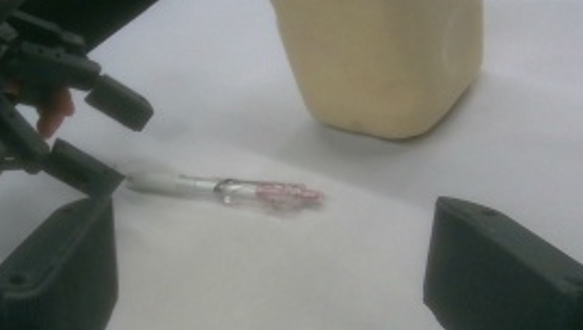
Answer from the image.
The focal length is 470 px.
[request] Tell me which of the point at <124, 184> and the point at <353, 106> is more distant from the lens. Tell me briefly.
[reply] The point at <124, 184> is farther.
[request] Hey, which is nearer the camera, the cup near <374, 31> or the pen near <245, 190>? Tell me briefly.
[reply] The cup is nearer the lens.
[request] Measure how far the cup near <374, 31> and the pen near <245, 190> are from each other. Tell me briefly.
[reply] roughly 10.8 cm
